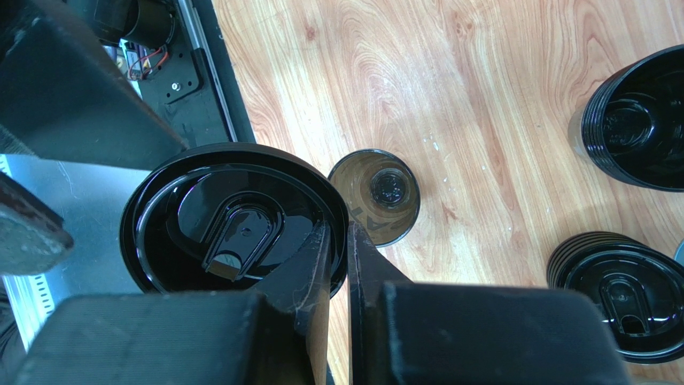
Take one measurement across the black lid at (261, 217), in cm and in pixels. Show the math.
Actual size ≈ 8.7 cm
Edge pixels: (123, 216), (347, 219)
Size in the image = √((347 - 123)² + (219 - 216)²) = 224 px
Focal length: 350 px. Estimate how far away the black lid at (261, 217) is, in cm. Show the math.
Depth = focal length · actual size / size in the image = 350 · 8.7 / 224 = 13.6 cm
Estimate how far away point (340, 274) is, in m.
0.143
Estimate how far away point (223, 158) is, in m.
0.137
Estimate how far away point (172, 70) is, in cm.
47.0
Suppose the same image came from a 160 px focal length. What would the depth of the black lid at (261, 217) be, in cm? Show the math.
Depth = focal length · actual size / size in the image = 160 · 8.7 / 224 = 6.2 cm
